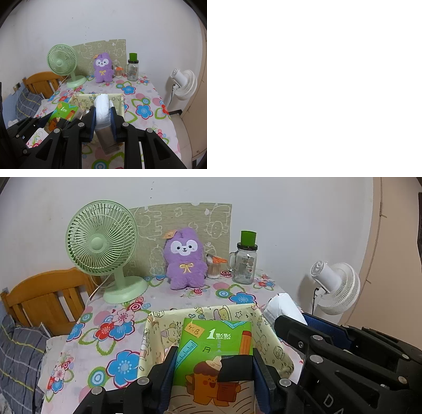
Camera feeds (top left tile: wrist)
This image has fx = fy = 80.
Width across the purple plush toy located at (103, 69), please.
Answer:
approx. 0.12 m
